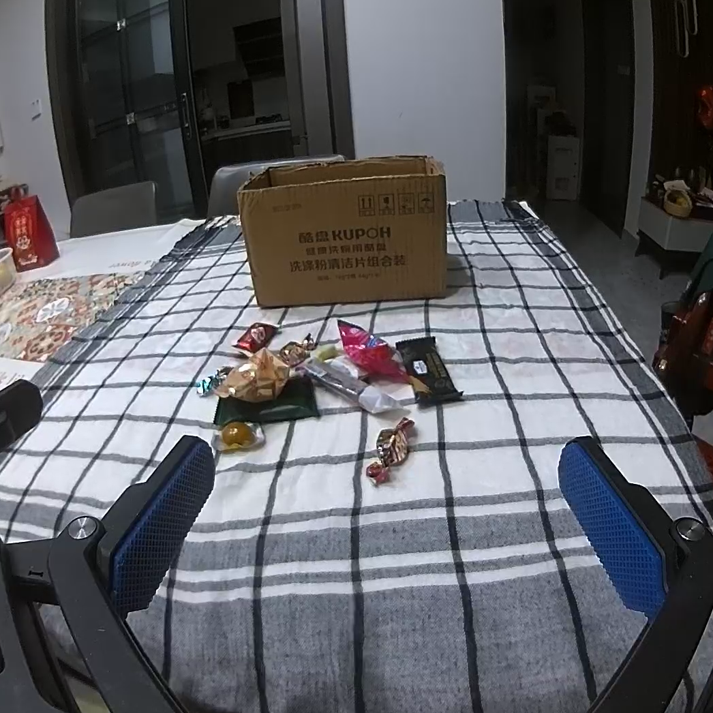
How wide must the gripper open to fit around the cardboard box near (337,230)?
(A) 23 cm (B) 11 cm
A
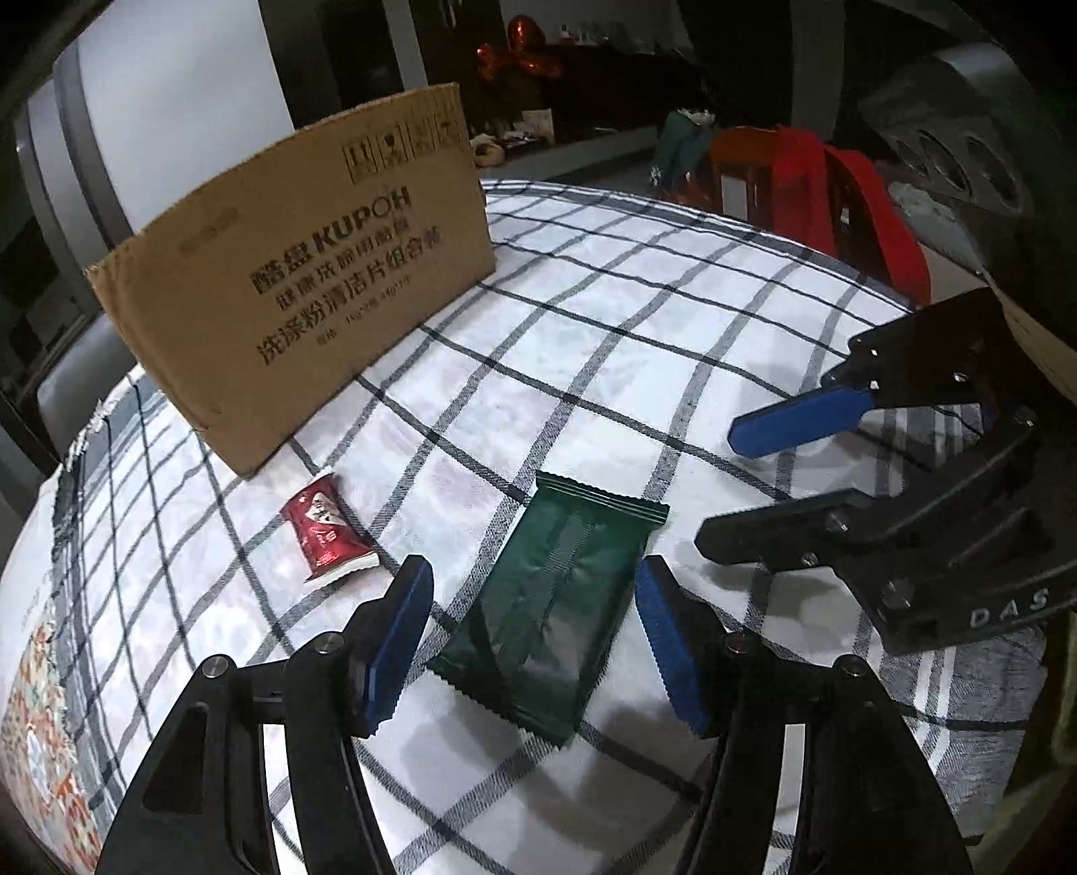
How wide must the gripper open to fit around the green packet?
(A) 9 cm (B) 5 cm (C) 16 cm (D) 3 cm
B
